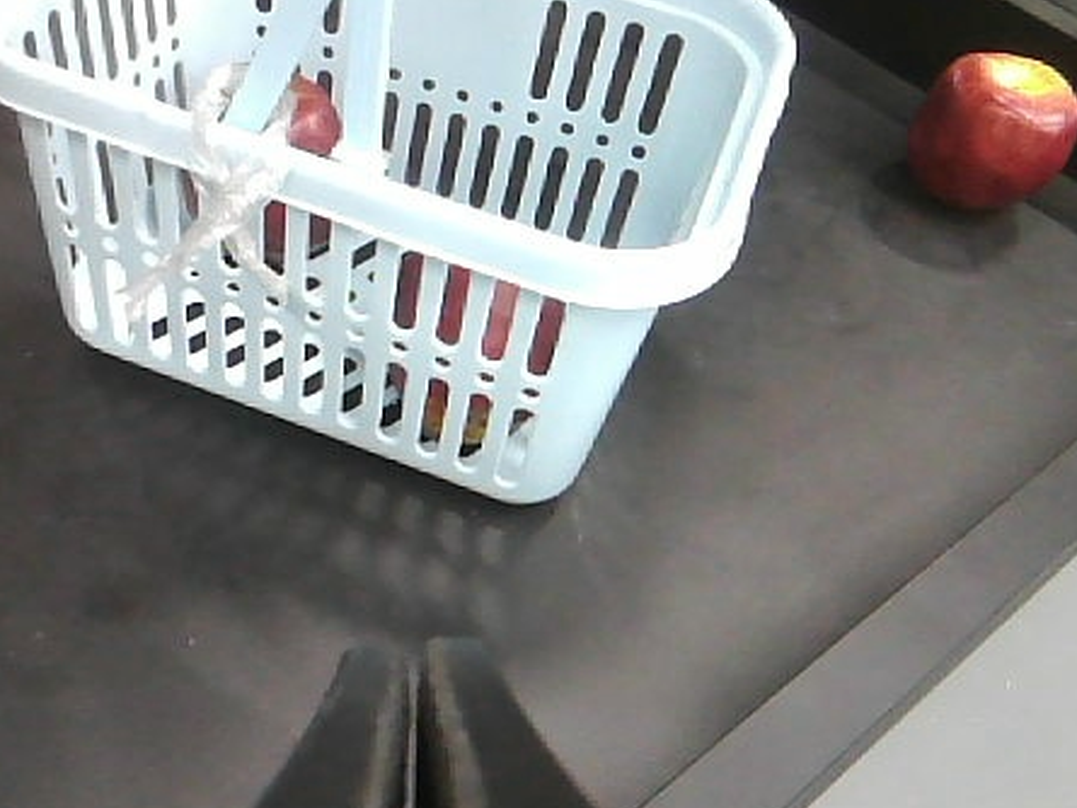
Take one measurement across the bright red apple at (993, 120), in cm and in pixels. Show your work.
Actual size ~ 7.5 cm
Edges: (993, 54), (993, 206)
Size in pixels = 206 - 54 = 152 px
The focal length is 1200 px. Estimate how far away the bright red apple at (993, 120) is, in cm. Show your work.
Depth = focal length * actual size / size in pixels = 1200 * 7.5 / 152 = 59.2 cm
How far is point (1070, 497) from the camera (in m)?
0.427
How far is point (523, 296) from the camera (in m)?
0.371
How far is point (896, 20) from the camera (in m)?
0.711
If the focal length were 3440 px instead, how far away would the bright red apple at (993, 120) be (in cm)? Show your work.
Depth = focal length * actual size / size in pixels = 3440 * 7.5 / 152 = 169.7 cm
